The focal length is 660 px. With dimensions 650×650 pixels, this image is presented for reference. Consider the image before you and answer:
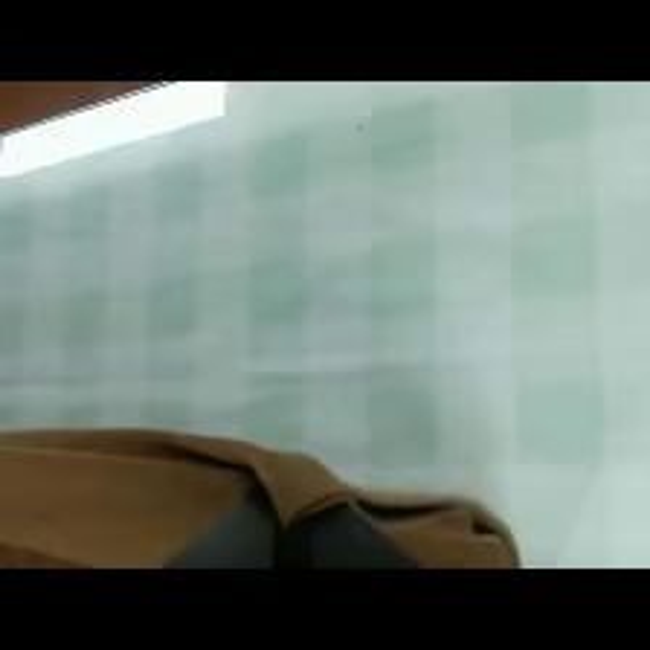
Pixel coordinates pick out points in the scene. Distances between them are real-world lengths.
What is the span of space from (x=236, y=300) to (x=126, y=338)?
8.9 cm

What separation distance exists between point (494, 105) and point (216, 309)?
0.648 ft

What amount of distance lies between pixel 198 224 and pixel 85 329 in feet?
0.37

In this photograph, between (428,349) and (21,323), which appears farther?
(21,323)

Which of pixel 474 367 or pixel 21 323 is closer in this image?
pixel 474 367

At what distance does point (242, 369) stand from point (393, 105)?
178mm

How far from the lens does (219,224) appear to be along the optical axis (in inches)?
16.92

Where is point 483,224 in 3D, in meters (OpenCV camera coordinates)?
(0.106, -0.072, 0.350)

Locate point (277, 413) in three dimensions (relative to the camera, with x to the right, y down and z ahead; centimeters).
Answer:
(-0.3, 3.1, 38.9)

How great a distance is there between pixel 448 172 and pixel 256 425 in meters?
0.18

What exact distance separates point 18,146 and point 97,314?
0.549 feet

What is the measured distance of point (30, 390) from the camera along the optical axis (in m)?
0.49

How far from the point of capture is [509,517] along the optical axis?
0.32 meters

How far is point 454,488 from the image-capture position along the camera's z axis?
0.34 m

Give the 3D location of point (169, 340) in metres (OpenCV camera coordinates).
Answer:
(-0.074, -0.013, 0.435)

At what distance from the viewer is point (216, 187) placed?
436 mm

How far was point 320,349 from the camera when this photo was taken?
383 millimetres

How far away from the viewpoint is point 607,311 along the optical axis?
0.32m

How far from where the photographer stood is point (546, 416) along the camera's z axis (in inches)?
12.65

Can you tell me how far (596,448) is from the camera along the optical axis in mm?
309
